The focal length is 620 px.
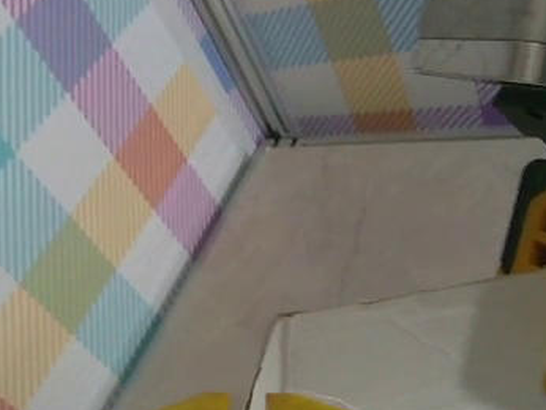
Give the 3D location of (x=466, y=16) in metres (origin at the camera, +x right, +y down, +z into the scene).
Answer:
(0.048, -0.047, 0.156)

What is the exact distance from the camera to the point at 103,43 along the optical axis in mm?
660

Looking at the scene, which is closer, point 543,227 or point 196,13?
point 543,227

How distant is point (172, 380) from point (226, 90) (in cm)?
39.9

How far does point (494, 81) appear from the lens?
150mm

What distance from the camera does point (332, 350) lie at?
146 millimetres

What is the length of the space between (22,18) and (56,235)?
8.38 inches

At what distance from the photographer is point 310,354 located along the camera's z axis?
0.143 meters

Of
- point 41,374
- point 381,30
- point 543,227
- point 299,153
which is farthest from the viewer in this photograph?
point 299,153

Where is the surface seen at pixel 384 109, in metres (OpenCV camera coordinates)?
(0.149, -0.129, 0.843)

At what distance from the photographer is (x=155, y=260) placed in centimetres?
73.1

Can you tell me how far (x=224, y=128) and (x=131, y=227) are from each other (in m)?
0.217

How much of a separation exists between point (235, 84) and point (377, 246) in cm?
33.7

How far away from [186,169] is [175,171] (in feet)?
0.070

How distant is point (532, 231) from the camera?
0.198m

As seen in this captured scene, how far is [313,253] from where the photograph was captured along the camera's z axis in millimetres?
691

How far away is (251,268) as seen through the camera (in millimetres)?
712

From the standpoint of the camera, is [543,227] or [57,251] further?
[57,251]

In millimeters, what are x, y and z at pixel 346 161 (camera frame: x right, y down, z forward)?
(91, -54, 778)

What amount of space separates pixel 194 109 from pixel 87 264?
0.254m

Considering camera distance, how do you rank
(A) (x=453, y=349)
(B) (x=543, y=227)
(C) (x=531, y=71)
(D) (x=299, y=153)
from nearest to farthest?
1. (C) (x=531, y=71)
2. (A) (x=453, y=349)
3. (B) (x=543, y=227)
4. (D) (x=299, y=153)

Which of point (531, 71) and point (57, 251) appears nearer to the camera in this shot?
point (531, 71)

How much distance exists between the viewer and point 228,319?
26.39 inches
